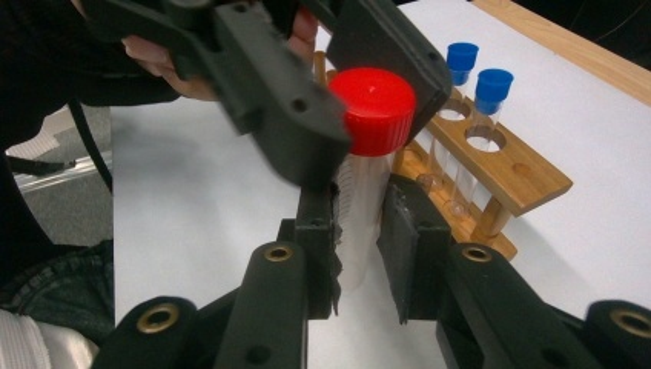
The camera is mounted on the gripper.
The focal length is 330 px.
Q: depth from camera for the red cap at pixel (375, 108)
Measure in centimetres.
A: 6.2
Q: Depth estimate for the wooden tube rack at pixel (530, 180), please. Measure in centimetres.
A: 16.9
Q: For the point at (535, 43) and the point at (229, 216), how much farther from the camera is the first, in centimetres?
A: 14.3
Q: Quick one: depth of the point at (435, 146), in centimetres?
A: 22.8
Q: Estimate the camera's range to the point at (387, 71). Measure in centimetres.
A: 9.1
Q: The point at (324, 139) is it farther from camera than the point at (145, 185)? Answer yes or no.
A: no
Q: How far from the camera would you say the point at (246, 228) is, in centimetres?
A: 26.0
